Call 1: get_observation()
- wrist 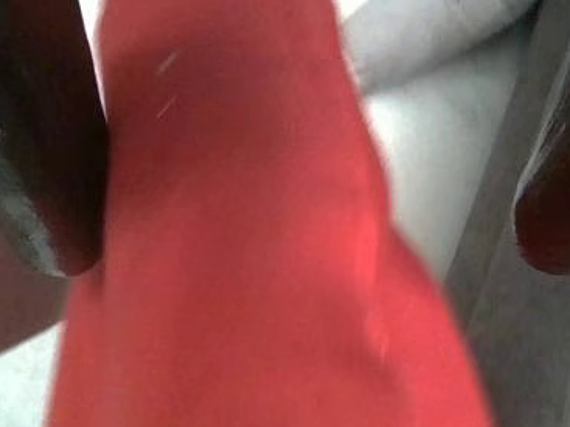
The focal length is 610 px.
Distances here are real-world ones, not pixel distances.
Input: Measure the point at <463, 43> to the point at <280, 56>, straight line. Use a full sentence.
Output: distance from the point at <463, 43> to the point at <280, 56> is roughly 66.6cm
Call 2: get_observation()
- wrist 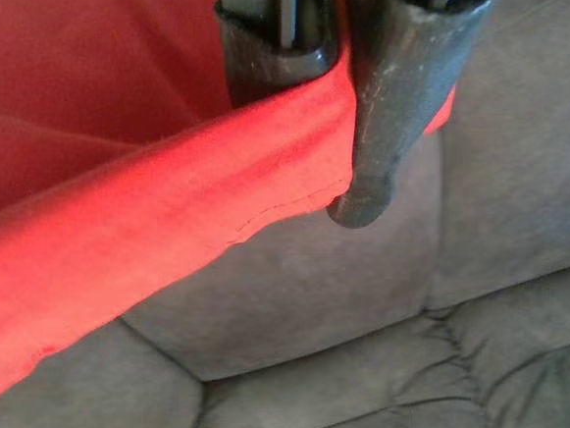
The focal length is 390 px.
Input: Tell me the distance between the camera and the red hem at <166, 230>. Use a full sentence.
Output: The range from the camera to the red hem at <166, 230> is 6.3cm.
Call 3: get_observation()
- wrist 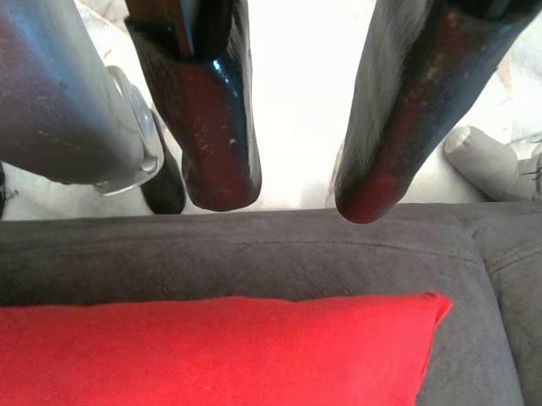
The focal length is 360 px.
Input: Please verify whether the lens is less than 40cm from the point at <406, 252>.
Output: yes
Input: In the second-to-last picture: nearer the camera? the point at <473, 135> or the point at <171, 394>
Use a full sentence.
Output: Comparing how far the point at <473, 135> and the point at <171, 394> are from the camera, the nearer is the point at <473, 135>.
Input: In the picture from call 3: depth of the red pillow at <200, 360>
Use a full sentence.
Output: The red pillow at <200, 360> is at a depth of 14.0cm.
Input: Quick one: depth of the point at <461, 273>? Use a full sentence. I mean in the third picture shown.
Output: The depth at the point at <461, 273> is 27.4cm.
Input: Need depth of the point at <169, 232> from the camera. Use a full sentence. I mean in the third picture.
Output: The range from the camera to the point at <169, 232> is 25.3cm.
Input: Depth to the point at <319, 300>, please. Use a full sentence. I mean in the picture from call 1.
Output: Seen from the camera, the point at <319, 300> lies at a depth of 7.0cm.
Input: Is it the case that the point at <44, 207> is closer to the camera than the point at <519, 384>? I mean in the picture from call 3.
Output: no
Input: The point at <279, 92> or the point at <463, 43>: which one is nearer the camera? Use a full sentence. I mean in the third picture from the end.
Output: Looking at the point at <279, 92> and the point at <463, 43>, what sits nearer the lens is the point at <279, 92>.
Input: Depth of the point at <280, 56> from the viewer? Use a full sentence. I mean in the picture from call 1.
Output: The distance from the camera to the point at <280, 56> is 8.6cm.
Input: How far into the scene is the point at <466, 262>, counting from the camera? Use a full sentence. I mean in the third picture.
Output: Relative to the camera, the point at <466, 262> sits at a depth of 28.1cm.
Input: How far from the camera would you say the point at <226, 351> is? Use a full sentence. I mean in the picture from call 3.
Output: The camera is separated from the point at <226, 351> by 14.5cm.
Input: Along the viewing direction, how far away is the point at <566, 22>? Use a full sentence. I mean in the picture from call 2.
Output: The depth of the point at <566, 22> is 40.3cm.
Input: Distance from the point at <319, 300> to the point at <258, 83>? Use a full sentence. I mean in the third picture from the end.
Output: The actual distance between the point at <258, 83> and the point at <319, 300> is close to 3.2cm.
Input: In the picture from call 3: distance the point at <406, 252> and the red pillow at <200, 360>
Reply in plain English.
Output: Straight-line distance, the point at <406, 252> to the red pillow at <200, 360>: 18.8cm.
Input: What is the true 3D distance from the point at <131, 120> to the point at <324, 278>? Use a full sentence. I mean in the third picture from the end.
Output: The point at <131, 120> and the point at <324, 278> sit about 3.6cm from each other.
